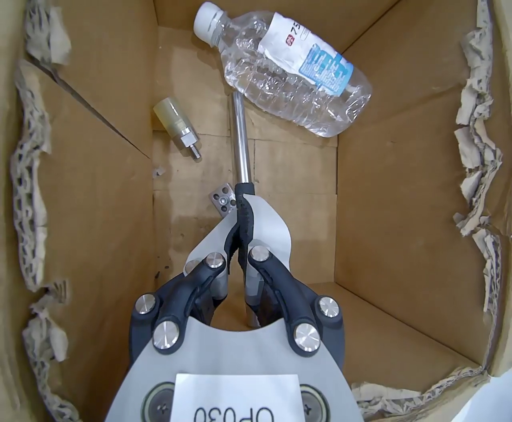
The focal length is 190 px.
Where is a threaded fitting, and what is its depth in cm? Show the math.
Location: (176, 120)
Edge pixels: (170, 137), (191, 124)
Span in pixels = √((191 - 170)² + (137 - 124)²) = 25 px
Actual span ≈ 2.3 cm
Depth = focal length · actual span / span in pixels = 190 · 2.3 / 25 = 17.5 cm
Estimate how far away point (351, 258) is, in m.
0.221
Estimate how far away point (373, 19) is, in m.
0.153
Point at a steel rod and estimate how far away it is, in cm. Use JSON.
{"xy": [241, 136], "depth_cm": 19.3}
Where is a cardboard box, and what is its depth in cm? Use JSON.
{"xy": [400, 200], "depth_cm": 16.0}
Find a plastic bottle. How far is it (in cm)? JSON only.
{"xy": [289, 72], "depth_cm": 17.0}
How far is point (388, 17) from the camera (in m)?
0.142
